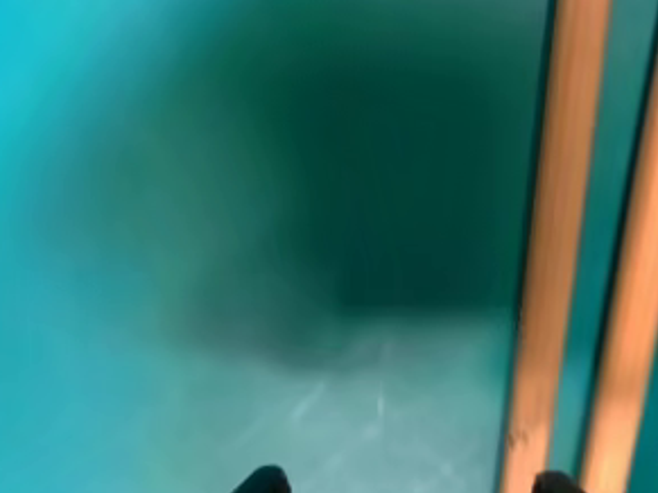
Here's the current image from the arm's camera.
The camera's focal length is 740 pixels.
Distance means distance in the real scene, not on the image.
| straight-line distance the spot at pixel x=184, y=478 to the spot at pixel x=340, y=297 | 4 cm. |
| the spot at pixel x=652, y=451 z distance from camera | 11 cm. |
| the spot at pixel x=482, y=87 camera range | 10 cm. |
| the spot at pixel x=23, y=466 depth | 13 cm. |
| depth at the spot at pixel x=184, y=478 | 12 cm. |
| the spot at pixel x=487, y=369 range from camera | 11 cm. |
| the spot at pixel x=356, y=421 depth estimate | 12 cm. |
